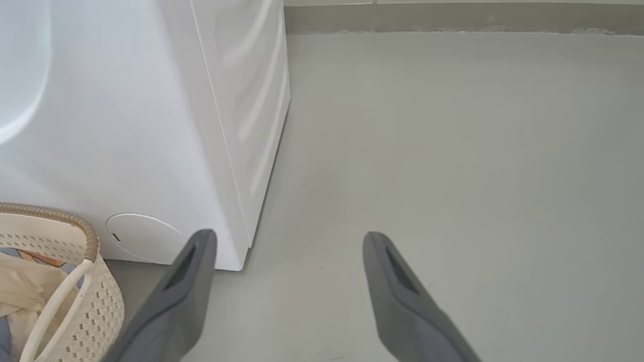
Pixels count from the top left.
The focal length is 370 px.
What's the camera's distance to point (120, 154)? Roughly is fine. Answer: about 31 centimeters
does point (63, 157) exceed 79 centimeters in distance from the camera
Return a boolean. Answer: false
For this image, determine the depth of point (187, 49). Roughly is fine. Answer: about 26 centimeters
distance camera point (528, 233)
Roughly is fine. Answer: about 50 centimeters
